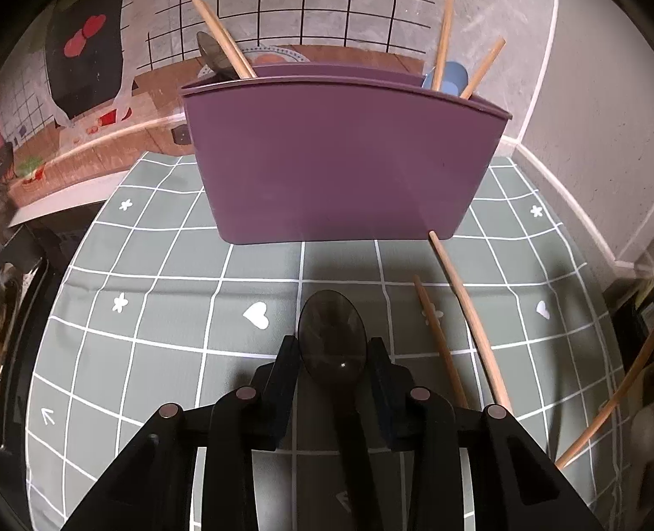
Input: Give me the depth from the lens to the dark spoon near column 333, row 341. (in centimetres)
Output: 11.6 cm.
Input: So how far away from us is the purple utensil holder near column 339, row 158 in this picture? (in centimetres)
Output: 12.7 cm.
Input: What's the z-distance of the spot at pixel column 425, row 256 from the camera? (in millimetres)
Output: 172 mm.
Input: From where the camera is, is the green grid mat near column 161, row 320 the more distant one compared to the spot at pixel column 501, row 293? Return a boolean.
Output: False
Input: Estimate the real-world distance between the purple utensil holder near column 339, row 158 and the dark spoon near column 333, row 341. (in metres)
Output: 0.090 m.
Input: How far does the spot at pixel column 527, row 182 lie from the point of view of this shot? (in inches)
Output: 8.3 in.
